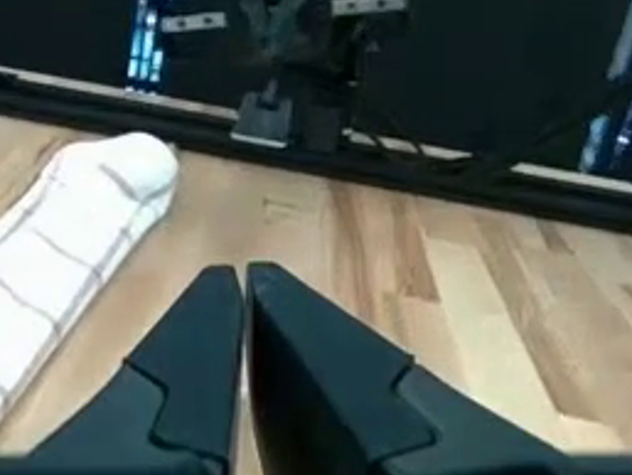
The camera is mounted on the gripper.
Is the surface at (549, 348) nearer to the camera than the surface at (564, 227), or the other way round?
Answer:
surface at (549, 348)
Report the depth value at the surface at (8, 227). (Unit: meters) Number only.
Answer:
0.480
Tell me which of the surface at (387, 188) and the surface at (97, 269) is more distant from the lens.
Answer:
surface at (387, 188)
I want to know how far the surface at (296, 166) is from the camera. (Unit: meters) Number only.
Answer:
0.775
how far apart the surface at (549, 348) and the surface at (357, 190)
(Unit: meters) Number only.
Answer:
0.265
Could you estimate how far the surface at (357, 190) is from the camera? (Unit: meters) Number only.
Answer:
0.762
